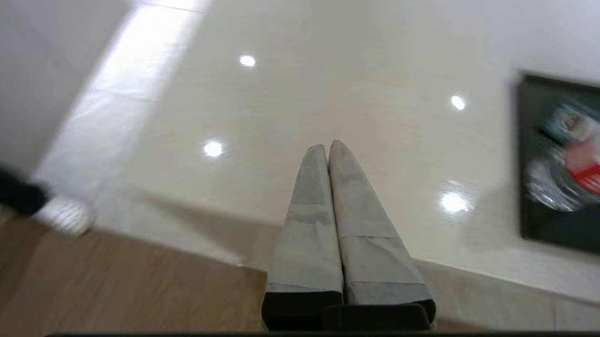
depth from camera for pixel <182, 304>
1.217 meters.
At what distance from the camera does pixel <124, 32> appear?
1.674 meters.
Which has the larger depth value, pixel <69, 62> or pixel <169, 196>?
Pixel <69, 62>.
